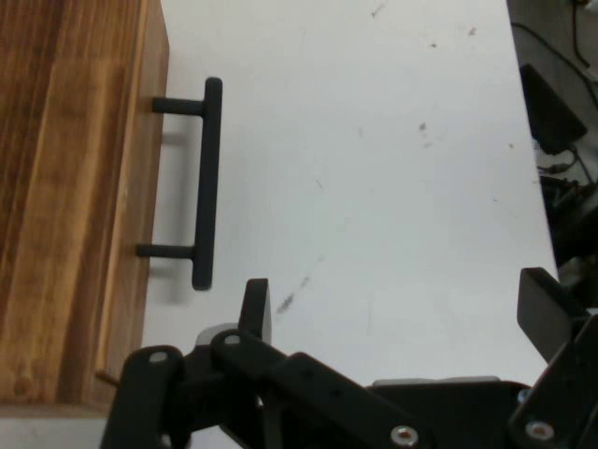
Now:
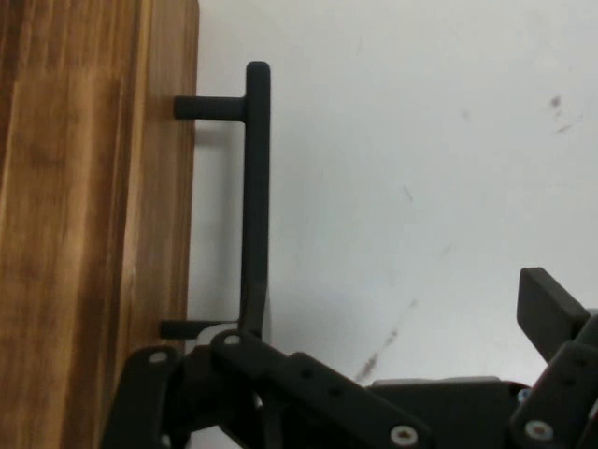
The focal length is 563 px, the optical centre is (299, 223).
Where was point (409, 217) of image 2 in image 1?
[319, 199]
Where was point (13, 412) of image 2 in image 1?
[43, 265]
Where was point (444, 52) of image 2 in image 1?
[346, 91]
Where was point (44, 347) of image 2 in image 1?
[67, 226]
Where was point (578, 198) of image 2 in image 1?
[437, 191]
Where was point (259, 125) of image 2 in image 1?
[213, 120]
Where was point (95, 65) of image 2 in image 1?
[108, 58]
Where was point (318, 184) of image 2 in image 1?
[253, 174]
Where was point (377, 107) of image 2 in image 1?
[298, 124]
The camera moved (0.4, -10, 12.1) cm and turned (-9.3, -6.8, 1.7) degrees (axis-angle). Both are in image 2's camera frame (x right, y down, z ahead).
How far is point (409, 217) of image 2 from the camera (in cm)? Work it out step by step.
Match in image 1: (319, 199)
Lens distortion: small
Corrected for the turn = (319, 199) rotated by (9.3, 6.8, -1.7) degrees = (386, 103)
Disparity in y = 103 - 217 = -114 px
Pixels from centre = 103 - 223 = -120 px
Depth = (focal length * move down - pixels from centre * move ahead) / disparity = (563 * (-10) - (-120) * 12.1) / (-114) = (-5630 - (-1452)) / (-114) = -4178 / (-114) = 36.6 cm
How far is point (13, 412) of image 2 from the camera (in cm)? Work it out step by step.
Match in image 1: (43, 265)
Lens distortion: small
Corrected for the turn = (43, 265) rotated by (9.3, 6.8, -1.7) degrees = (120, 180)
Disparity in y = 180 - 412 = -232 px
Pixels from centre = 180 - 223 = -43 px
Depth = (focal length * move down - pixels from centre * move ahead) / disparity = (563 * (-10) - (-43) * 12.1) / (-232) = (-5630 - (-520.3)) / (-232) = -5109.7 / (-232) = 22.0 cm
